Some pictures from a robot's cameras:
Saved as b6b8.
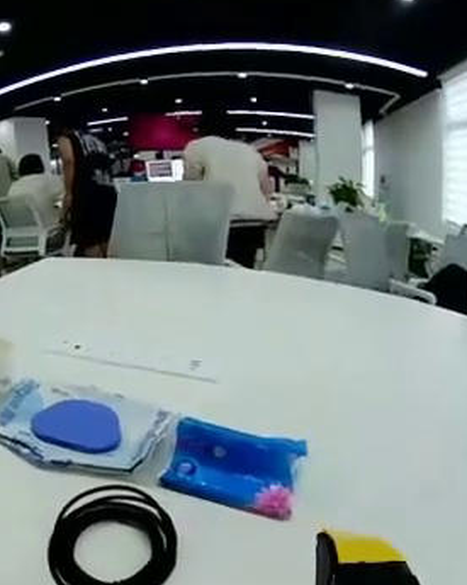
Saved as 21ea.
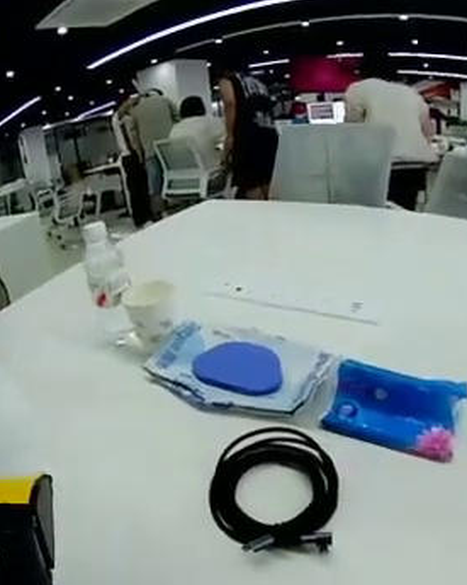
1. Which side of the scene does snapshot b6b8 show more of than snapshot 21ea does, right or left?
right
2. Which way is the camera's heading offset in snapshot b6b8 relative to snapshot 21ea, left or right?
right
